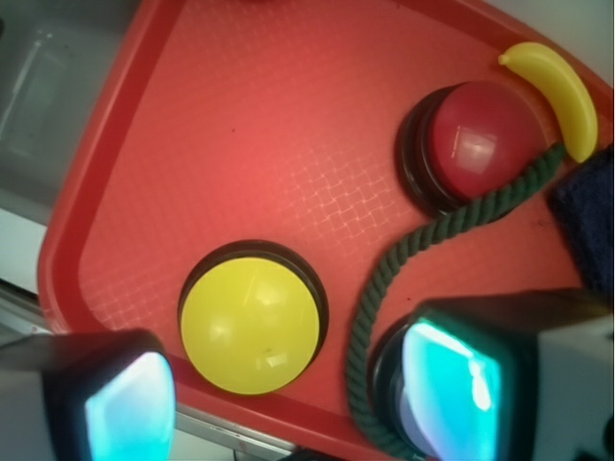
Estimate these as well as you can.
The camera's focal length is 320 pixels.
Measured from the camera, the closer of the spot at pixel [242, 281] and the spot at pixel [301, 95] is the spot at pixel [242, 281].
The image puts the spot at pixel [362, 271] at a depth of 19.0 centimetres.
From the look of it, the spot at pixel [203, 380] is 17.7 centimetres from the camera.
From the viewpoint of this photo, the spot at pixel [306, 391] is 18.8 centimetres away.
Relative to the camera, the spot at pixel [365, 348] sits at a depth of 18.0 centimetres.
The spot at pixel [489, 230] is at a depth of 19.5 centimetres.
